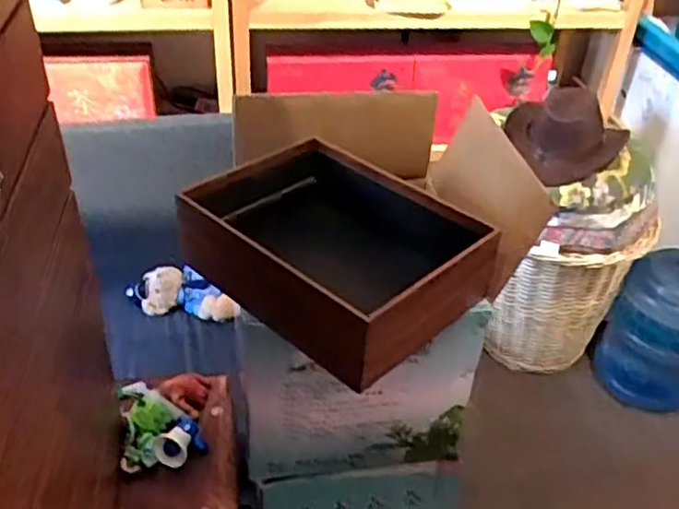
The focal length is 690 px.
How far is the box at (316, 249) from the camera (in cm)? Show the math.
Endpoints: (196, 184), (420, 349)
True span: about 35.3 cm
Span in pixels = sqrt((420 - 196)^2 + (349 - 184)^2) = 278 px
Distance = focal length * true span / span in pixels = 690 * 35.3 / 278 = 87.6 cm
